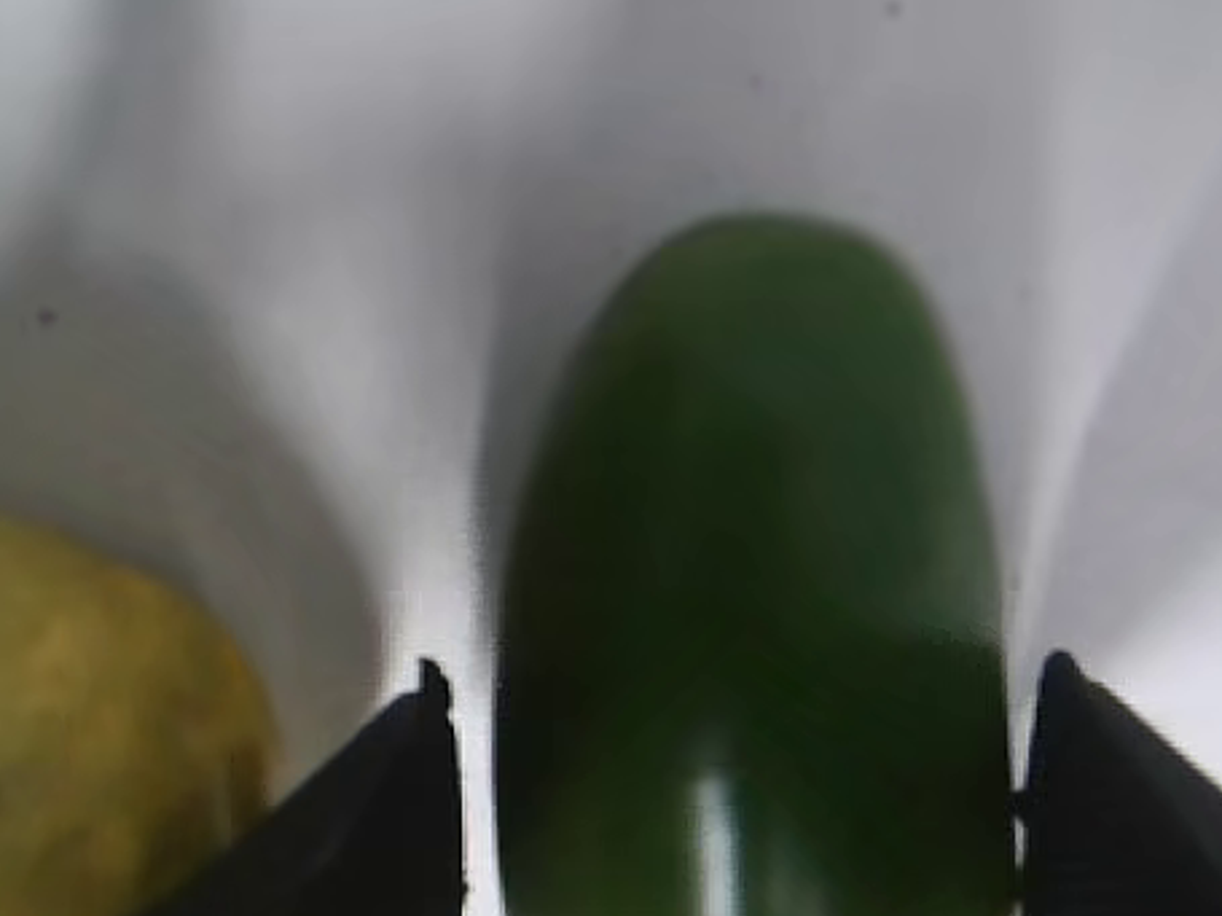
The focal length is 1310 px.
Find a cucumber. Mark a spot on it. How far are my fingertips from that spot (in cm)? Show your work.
Where the fingertips would meet: pixel (739, 775), depth ≈ 12.1 cm
Cucumber: pixel (750, 573), depth ≈ 10.8 cm
Forward = object depth − fingertip depth = 10.8 − 12.1 = -1.3 cm
Right of the fingertips ≈ 0.1 cm
Down from the fingertips ≈ -1.9 cm
Total distance = √(forward² + right² + down²) = √((-1.3)² + 0.1² + (-1.9)²) = 2.3 cm
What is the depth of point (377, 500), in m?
0.134
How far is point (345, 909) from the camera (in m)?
0.090
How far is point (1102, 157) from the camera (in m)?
0.115
